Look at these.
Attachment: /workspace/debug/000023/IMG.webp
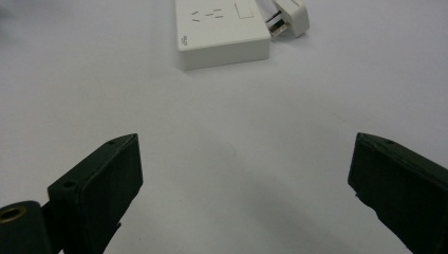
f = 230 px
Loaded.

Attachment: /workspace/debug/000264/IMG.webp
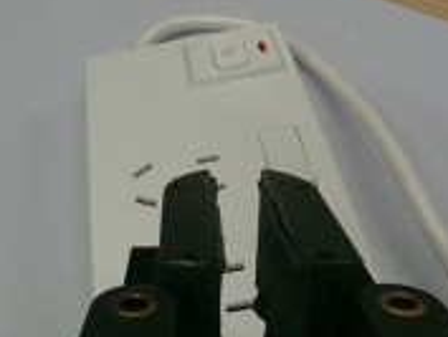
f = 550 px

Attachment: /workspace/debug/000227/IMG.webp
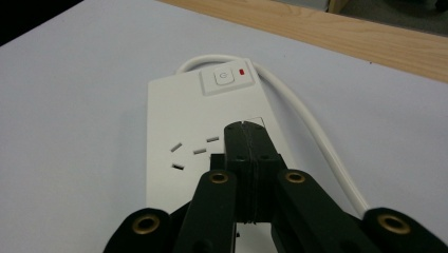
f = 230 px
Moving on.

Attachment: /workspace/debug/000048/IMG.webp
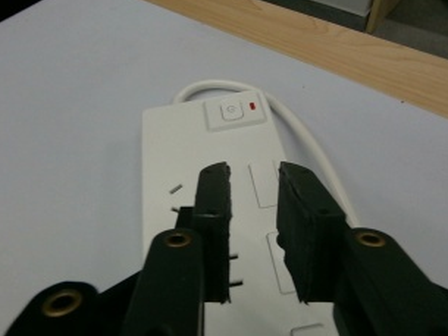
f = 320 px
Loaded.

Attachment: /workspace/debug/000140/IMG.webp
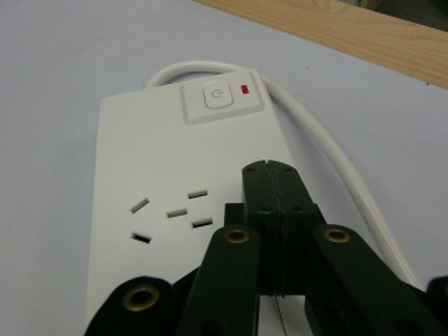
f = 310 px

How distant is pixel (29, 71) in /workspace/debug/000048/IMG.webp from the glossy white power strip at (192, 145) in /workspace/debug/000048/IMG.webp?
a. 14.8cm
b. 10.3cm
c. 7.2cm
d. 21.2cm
d.
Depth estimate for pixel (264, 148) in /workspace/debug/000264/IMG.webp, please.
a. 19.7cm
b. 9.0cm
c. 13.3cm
a.
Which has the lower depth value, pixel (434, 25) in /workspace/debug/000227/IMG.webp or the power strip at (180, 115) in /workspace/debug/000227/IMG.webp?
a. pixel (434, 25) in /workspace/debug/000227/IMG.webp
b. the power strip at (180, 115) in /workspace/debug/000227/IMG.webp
b.
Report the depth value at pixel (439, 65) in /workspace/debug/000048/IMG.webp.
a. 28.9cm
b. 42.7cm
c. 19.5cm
a.
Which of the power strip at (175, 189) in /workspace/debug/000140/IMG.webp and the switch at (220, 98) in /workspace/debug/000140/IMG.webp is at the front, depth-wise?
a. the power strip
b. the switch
a.
